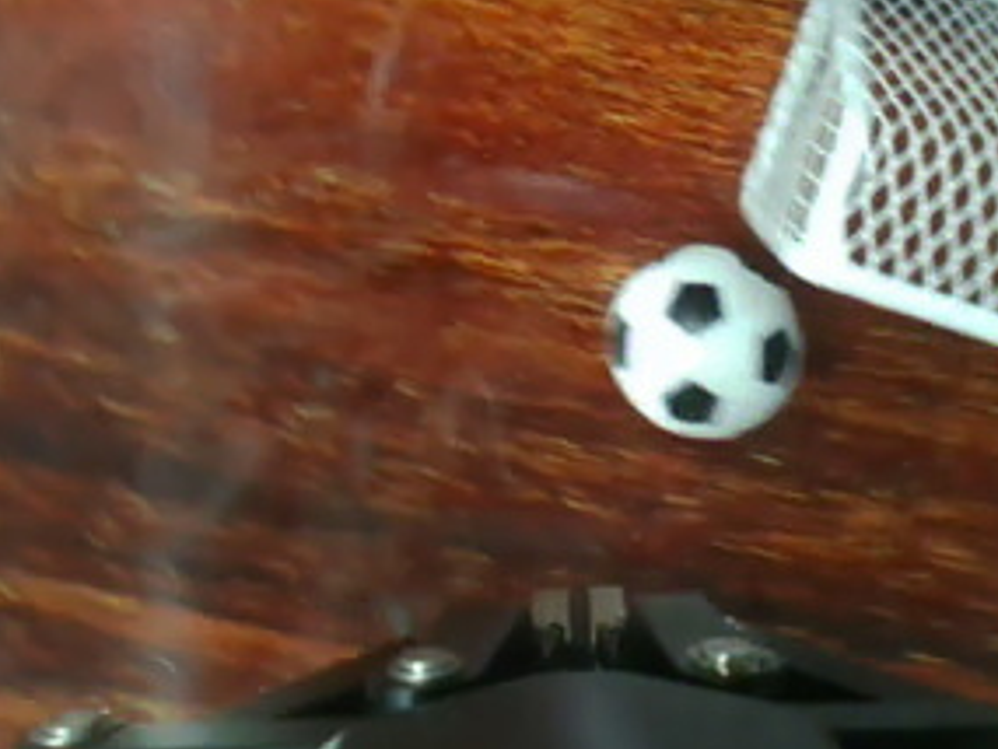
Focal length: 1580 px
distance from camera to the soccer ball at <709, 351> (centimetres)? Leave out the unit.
27.9
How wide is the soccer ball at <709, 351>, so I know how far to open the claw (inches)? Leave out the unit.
1.4
